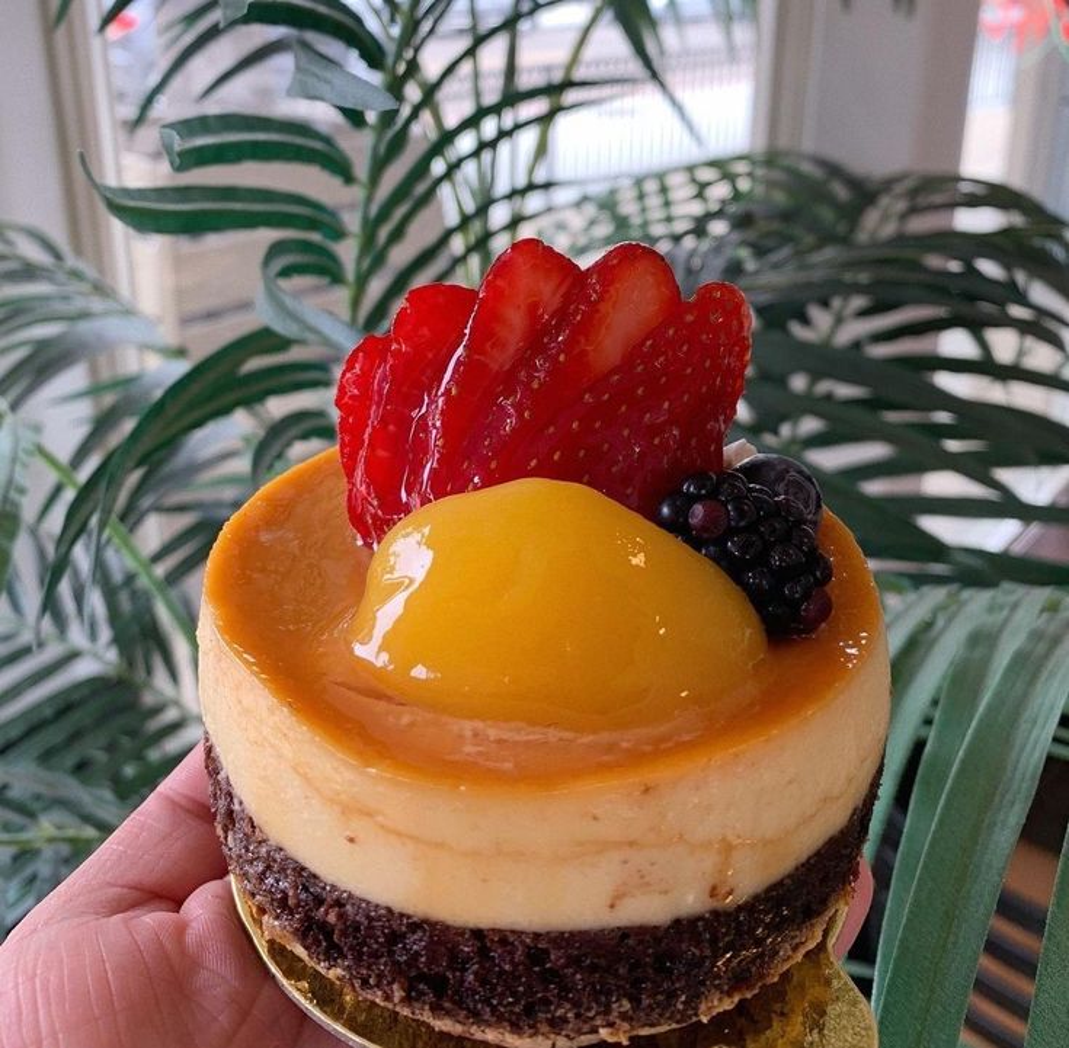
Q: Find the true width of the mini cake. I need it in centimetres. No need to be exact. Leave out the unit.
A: 9
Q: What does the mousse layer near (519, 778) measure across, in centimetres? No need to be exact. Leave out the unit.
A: 8
